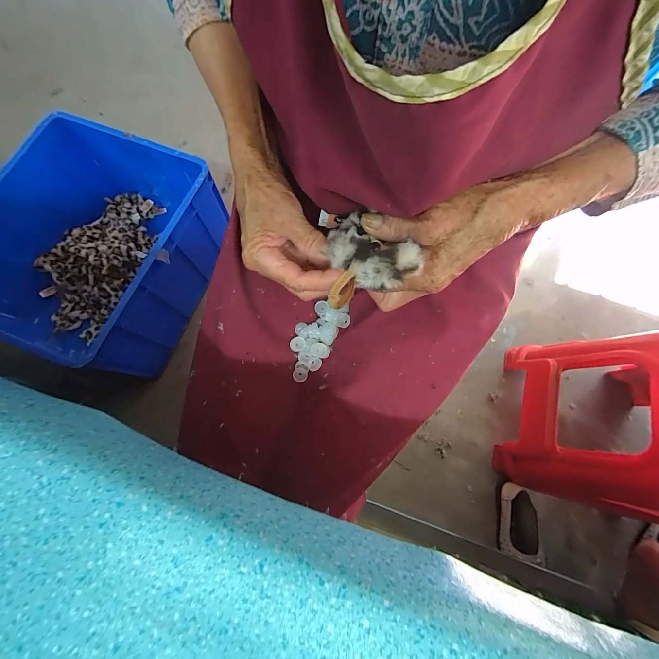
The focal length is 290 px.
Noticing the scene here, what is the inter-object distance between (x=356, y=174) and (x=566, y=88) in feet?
0.363

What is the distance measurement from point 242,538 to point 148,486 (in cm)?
5.4

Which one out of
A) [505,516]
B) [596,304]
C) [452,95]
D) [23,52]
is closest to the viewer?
[452,95]

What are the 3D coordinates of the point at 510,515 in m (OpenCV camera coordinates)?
(0.467, 0.480, 0.758)

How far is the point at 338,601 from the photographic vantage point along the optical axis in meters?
0.130

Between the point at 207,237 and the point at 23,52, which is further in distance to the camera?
the point at 23,52

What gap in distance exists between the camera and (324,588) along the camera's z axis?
5.20 inches

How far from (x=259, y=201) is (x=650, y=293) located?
5.999 ft

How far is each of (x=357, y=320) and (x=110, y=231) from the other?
38.34 inches

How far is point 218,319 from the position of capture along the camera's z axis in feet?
1.047

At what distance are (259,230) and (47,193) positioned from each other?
3.317ft

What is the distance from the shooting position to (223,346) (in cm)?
30.8

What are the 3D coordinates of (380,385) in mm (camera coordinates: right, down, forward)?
(50, 55, 290)

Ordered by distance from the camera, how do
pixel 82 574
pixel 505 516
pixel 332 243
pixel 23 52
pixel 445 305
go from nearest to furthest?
pixel 82 574 → pixel 332 243 → pixel 445 305 → pixel 505 516 → pixel 23 52

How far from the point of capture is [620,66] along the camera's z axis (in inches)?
5.36

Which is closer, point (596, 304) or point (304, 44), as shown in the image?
point (304, 44)

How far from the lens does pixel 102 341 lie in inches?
24.92

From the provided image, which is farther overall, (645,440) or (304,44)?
(645,440)

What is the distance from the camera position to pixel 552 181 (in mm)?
192

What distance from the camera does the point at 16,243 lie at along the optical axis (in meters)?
0.800

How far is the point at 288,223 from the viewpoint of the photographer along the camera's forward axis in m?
0.236

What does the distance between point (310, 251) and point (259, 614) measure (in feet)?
0.746

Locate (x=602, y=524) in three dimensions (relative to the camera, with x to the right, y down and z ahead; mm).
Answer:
(748, 533, 806)
